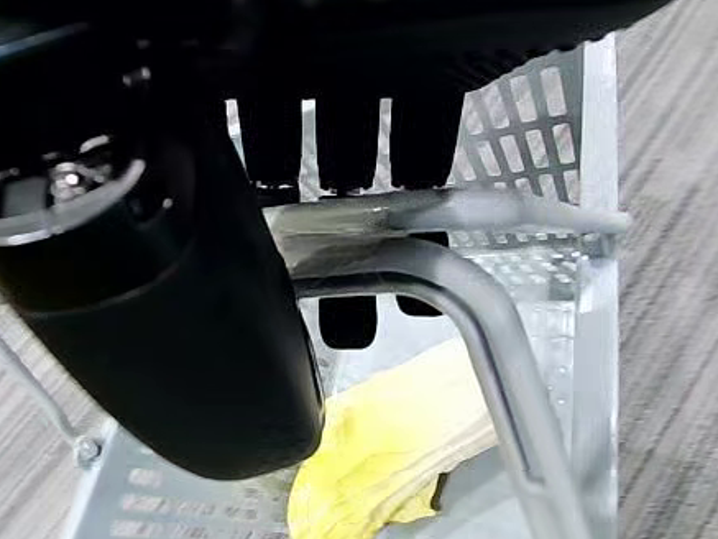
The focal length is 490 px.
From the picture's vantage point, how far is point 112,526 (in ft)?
0.862

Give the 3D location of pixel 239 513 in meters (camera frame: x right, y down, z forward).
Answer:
(-0.076, 0.153, 0.314)

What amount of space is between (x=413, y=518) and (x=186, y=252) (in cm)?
34.7

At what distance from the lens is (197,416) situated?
67 millimetres

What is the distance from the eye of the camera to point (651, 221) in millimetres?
670

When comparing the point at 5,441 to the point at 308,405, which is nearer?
the point at 308,405

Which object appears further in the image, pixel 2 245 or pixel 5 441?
pixel 5 441

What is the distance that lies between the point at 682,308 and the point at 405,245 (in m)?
0.620

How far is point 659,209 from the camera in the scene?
26.50 inches

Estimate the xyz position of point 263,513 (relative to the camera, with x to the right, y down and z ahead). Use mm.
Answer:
(-63, 159, 327)

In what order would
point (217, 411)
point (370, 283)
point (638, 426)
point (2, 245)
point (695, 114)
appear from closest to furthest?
point (2, 245) < point (217, 411) < point (370, 283) < point (638, 426) < point (695, 114)

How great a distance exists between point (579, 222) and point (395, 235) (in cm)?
10.2

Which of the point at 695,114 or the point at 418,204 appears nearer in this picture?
the point at 418,204

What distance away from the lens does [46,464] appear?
2.777ft

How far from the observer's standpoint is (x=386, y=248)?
0.101 meters

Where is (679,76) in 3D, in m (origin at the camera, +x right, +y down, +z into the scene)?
(0.459, -0.280, 0.759)

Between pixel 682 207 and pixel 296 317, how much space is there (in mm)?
725

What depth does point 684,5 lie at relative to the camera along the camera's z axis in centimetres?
81.5

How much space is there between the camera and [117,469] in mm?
261

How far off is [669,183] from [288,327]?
75.1cm

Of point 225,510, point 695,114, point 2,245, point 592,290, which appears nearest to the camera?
point 2,245

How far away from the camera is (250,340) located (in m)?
0.063

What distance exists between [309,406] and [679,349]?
0.624 metres
